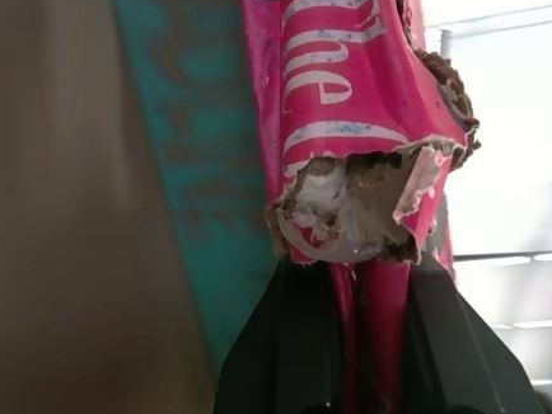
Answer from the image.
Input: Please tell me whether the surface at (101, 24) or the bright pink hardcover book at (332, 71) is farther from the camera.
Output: the surface at (101, 24)
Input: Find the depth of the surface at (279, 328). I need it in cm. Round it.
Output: about 7 centimeters
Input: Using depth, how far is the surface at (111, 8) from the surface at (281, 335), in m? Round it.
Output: about 0.08 meters
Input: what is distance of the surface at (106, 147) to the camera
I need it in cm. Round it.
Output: about 10 centimeters
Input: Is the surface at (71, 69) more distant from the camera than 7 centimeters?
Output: yes
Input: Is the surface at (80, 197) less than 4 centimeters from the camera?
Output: no
